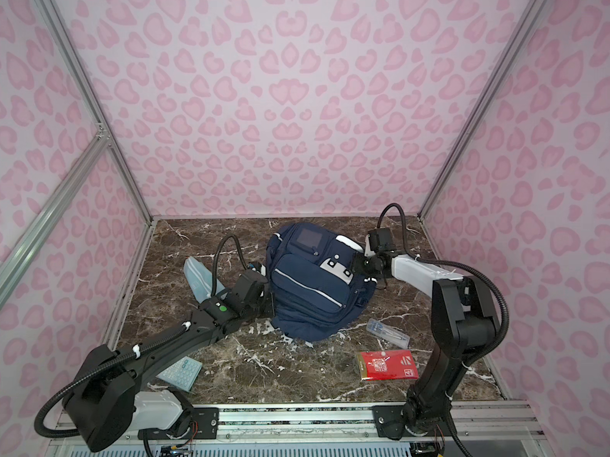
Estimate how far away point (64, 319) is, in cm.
79.1
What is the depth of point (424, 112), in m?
0.929
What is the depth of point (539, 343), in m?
0.755
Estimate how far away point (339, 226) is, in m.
1.196
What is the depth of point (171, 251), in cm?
111.9
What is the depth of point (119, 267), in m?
1.077
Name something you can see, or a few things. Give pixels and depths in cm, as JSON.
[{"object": "aluminium diagonal frame bar", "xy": [100, 139], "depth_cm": 91.3}]
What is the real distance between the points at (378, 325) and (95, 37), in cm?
114.9
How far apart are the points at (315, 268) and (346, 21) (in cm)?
70.3
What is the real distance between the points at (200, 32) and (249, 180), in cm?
49.6
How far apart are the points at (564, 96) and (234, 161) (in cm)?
91.2
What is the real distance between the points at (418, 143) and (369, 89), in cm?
28.1
